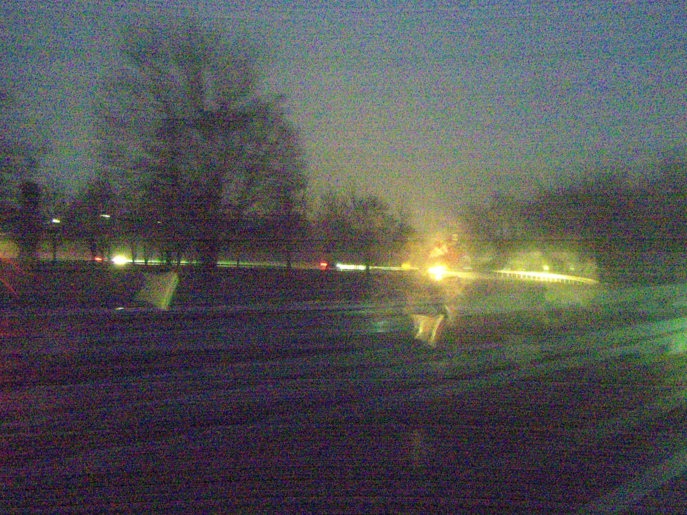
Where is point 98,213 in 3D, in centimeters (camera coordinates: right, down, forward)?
(-1283, -225, 2258)

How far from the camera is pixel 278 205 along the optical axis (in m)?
27.5

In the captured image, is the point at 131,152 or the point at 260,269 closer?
the point at 131,152

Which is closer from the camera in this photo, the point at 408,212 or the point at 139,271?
the point at 139,271

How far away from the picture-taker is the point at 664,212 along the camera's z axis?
29.0 meters

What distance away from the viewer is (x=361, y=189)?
2065 inches

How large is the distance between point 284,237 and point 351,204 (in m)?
22.0

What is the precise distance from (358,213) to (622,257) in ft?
96.3

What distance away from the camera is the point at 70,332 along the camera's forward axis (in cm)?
455

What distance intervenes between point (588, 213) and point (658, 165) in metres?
10.8

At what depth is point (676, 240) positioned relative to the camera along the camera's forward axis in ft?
96.2

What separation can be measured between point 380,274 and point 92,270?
102 feet

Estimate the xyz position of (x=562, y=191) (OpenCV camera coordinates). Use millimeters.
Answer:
(26476, -7658, 50322)

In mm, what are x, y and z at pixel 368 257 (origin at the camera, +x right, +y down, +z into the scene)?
(3331, 51, 56354)

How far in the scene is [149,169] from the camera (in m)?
25.2

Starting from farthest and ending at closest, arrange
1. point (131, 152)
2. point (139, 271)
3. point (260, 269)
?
point (260, 269) → point (139, 271) → point (131, 152)

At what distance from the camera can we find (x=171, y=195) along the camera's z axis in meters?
21.7

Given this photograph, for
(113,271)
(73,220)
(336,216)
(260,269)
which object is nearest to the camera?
(73,220)

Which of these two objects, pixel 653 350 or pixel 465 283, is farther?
pixel 465 283

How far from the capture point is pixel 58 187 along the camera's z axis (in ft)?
85.2

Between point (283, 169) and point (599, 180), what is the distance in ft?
138

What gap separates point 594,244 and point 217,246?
40828 millimetres

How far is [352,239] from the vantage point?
53138 millimetres
